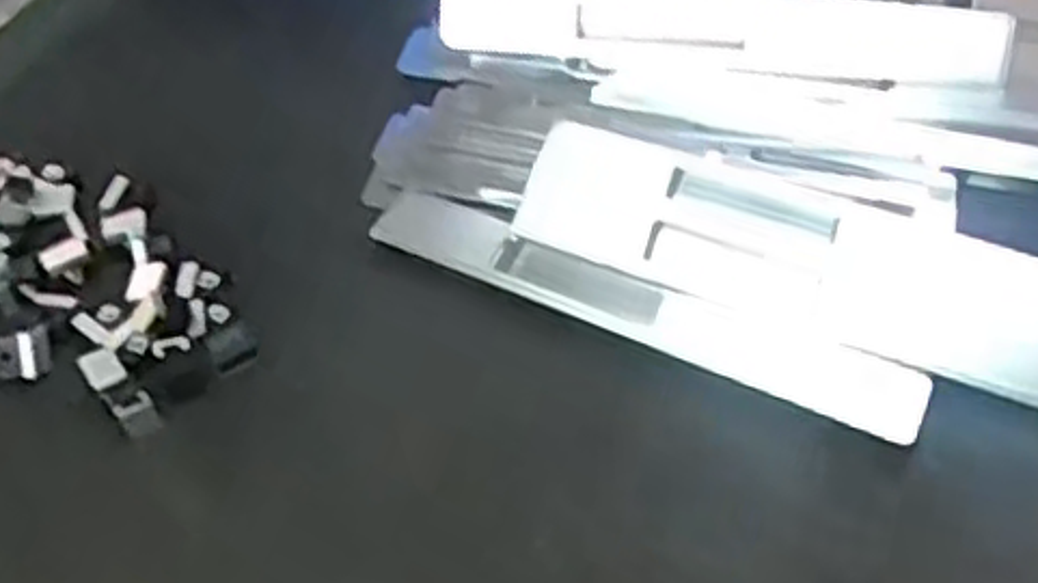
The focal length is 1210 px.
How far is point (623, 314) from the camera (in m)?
0.437
